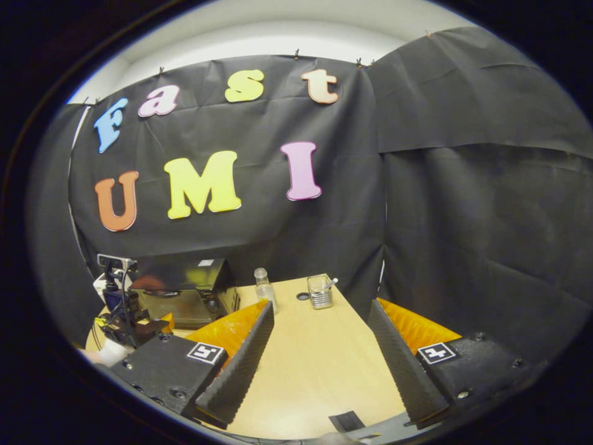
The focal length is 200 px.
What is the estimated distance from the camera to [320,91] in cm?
83.9

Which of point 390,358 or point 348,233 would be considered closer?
point 390,358

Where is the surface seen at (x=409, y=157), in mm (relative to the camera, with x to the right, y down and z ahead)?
(524, -357, 774)

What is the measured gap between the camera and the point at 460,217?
0.567 meters

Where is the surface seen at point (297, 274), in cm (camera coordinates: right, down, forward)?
(0.1, 31.0, 100.5)

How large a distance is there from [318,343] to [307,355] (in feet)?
0.193

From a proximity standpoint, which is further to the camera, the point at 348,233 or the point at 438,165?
the point at 348,233

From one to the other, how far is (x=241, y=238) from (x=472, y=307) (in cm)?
110.3

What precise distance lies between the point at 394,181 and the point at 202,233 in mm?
997

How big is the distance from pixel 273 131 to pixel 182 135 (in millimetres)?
462

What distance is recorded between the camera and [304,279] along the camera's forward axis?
89.6 cm

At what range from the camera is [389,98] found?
77.1 centimetres

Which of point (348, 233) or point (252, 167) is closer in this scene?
point (252, 167)

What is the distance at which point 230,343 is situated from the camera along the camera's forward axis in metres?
0.084

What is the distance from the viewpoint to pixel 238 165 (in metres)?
0.863

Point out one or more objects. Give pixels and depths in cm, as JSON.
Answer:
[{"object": "bottle", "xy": [262, 284], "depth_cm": 61.0}, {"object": "oven", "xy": [185, 293], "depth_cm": 48.2}]

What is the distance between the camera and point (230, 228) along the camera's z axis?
0.895 m

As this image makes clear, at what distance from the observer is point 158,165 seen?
2.504 feet
